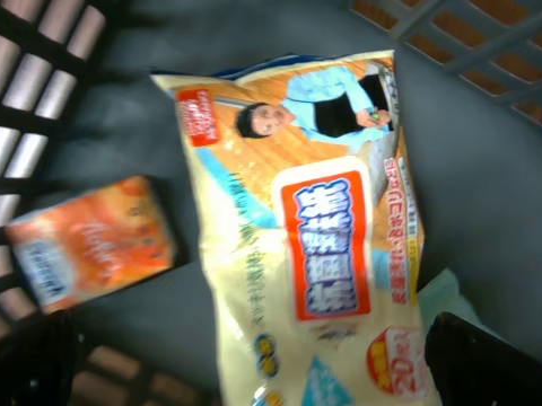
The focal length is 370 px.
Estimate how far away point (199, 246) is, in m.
0.223
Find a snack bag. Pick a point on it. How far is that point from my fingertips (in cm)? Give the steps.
Where the fingertips would meet: pixel (245, 333), depth ≈ 9.5 cm
Snack bag: pixel (311, 238), depth ≈ 18.7 cm
Forward = object depth − fingertip depth = 18.7 − 9.5 = 9.2 cm
Right of the fingertips ≈ 3.2 cm
Down from the fingertips ≈ -1.6 cm
Total distance = √(forward² + right² + down²) = √(9.2² + 3.2² + (-1.6)²) = 9.9 cm
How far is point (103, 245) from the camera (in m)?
0.193
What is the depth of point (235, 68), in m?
0.212
